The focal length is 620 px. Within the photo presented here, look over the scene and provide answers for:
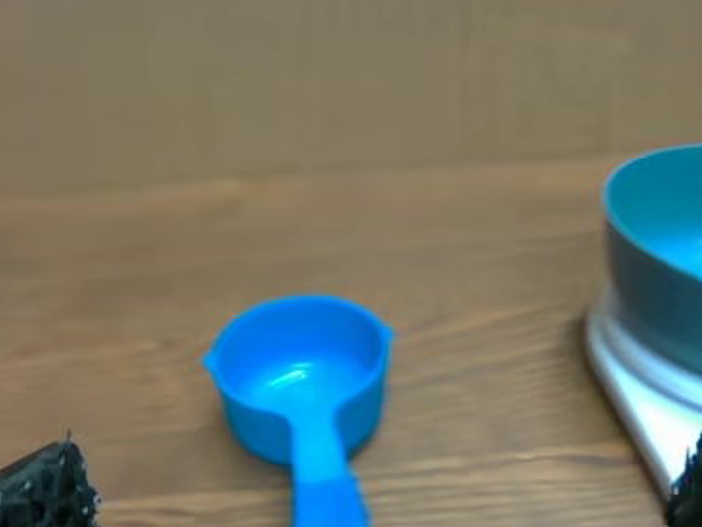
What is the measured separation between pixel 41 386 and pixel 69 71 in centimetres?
31.1

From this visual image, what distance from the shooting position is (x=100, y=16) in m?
0.535

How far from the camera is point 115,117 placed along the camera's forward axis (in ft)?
1.899

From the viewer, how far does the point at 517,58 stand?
574 mm

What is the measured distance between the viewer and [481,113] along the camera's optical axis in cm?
59.8

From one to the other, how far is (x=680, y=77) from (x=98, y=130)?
56.3 cm

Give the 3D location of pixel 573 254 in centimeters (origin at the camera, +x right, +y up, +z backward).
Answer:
(16.5, 0.6, -44.9)

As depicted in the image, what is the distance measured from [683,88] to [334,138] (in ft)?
1.164

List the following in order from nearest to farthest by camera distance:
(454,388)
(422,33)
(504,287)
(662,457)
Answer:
(662,457) → (454,388) → (504,287) → (422,33)

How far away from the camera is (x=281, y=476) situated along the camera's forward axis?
0.984ft

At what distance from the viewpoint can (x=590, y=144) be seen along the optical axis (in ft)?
2.038

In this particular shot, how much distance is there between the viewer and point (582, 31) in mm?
564

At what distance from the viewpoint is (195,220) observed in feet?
1.758

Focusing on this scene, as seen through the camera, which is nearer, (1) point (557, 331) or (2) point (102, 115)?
(1) point (557, 331)

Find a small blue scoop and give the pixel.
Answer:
(302, 400)

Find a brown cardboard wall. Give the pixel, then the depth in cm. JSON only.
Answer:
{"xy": [353, 46], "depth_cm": 55.9}

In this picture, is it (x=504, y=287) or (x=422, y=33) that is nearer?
(x=504, y=287)

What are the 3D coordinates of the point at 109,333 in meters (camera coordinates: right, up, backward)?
(-0.153, -0.044, -0.408)

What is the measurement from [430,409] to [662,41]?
0.459 meters
